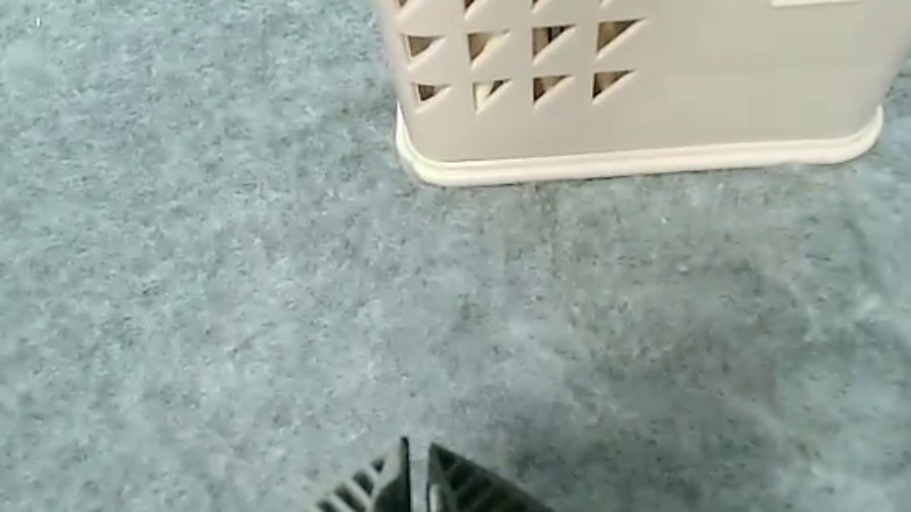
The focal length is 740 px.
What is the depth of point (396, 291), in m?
0.20
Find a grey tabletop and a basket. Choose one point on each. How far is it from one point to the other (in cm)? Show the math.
Grey tabletop: at (160, 271), depth ~ 21.0 cm
Basket: at (650, 91), depth ~ 18.9 cm
Difference across the image ~ 14.1 cm
Depth difference = 21.0 - 18.9 = 2.1 cm
Distance = sqrt(difference across the image**2 + depth difference**2) = sqrt(14.1**2 + 2.1**2) = 14.3 cm
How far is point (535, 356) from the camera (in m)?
0.19
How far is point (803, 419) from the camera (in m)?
0.18
